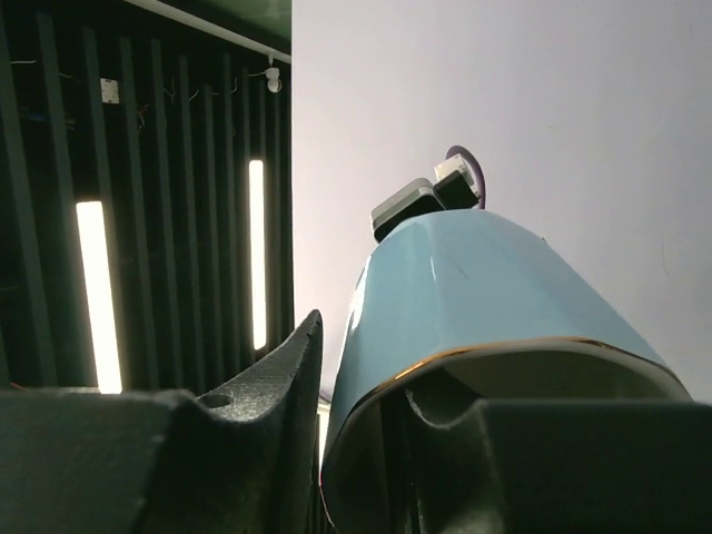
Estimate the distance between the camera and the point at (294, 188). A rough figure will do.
about 962 mm
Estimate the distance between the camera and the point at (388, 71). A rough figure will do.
about 811 mm
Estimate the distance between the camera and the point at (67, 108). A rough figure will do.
about 1615 mm
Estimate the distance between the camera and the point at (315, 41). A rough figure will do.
about 859 mm
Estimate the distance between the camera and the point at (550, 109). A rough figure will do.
about 715 mm
